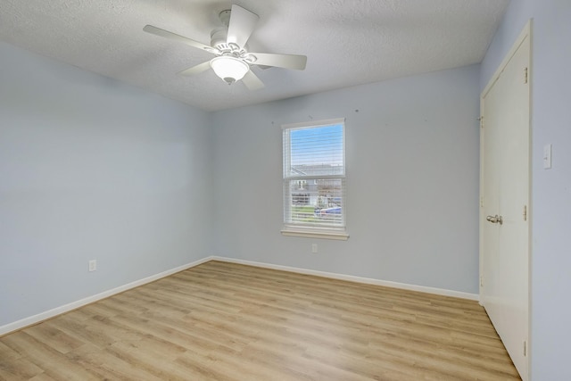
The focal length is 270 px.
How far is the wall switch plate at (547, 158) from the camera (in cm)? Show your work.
Edge pixels: (547, 144), (547, 169)
Actual size: about 12.4 cm
Size in pixels = 169 - 144 = 25 px
Depth = focal length * actual size / size in pixels = 270 * 12.4 / 25 = 133.9 cm
